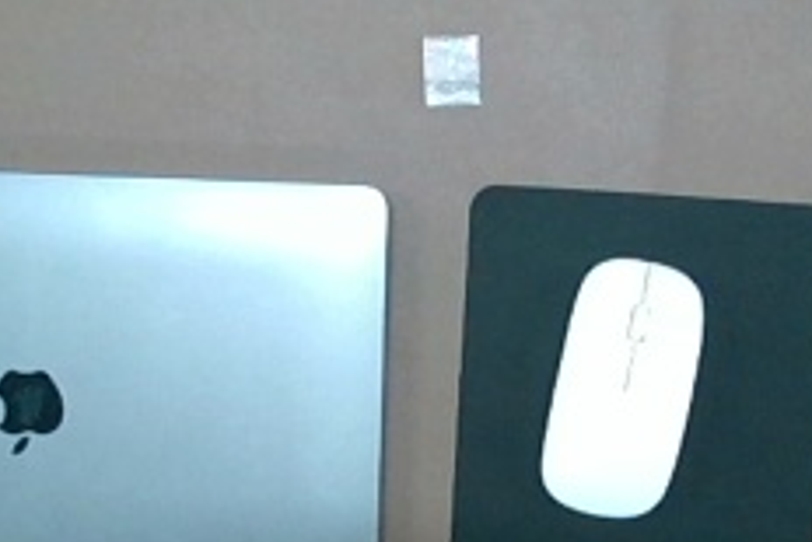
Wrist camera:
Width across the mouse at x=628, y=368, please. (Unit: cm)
5.9 cm.
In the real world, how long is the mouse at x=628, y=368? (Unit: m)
0.113 m.
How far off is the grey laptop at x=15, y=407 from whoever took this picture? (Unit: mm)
595 mm.
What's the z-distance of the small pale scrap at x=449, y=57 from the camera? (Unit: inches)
23.1 in.
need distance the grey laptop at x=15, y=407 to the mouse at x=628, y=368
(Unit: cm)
27.0 cm.
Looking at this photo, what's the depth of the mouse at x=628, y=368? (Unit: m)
0.601 m.
